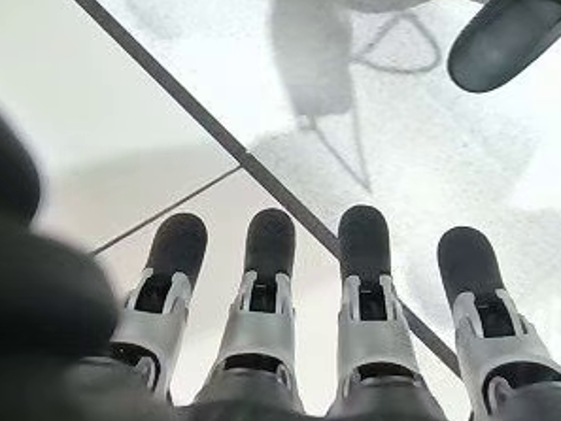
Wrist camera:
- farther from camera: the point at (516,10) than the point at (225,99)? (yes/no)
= no
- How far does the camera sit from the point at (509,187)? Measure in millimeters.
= 531
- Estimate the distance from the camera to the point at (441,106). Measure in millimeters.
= 531
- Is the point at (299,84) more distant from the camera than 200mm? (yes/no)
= yes
